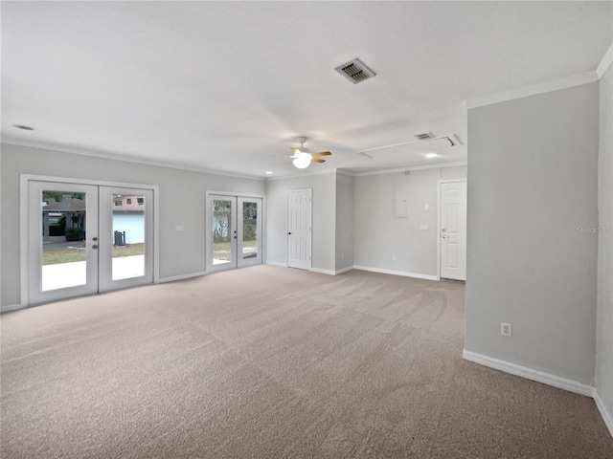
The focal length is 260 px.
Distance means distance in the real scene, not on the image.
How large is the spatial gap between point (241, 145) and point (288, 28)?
8.97 ft

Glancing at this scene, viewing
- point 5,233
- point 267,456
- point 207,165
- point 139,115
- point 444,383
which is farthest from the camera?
point 207,165

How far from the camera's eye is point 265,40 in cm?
168

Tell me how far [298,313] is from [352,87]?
299 cm

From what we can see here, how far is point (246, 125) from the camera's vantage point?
3.23 meters

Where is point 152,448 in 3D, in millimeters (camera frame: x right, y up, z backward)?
(-956, -1367, -1588)

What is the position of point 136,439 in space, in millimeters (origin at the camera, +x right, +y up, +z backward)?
(-1101, -1361, -1653)

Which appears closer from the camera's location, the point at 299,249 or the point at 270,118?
the point at 270,118

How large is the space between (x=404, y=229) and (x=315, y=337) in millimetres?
4038

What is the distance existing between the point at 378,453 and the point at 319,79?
273 cm

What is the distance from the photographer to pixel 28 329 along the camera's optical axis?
321 cm

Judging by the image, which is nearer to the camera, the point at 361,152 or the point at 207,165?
the point at 361,152

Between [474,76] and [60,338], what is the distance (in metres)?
5.08

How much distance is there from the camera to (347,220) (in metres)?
6.70

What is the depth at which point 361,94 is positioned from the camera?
2.42 metres

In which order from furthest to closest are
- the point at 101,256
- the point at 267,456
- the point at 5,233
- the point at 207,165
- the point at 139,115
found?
the point at 207,165, the point at 101,256, the point at 5,233, the point at 139,115, the point at 267,456

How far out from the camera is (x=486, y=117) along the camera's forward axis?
2.50m

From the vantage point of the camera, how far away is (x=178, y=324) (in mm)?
3410

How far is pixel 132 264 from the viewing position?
204 inches

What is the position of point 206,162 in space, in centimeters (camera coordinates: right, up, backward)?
(-211, 142, -538)

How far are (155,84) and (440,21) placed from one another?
225 cm

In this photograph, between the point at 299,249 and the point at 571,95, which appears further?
the point at 299,249

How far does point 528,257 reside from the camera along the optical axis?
91.1 inches
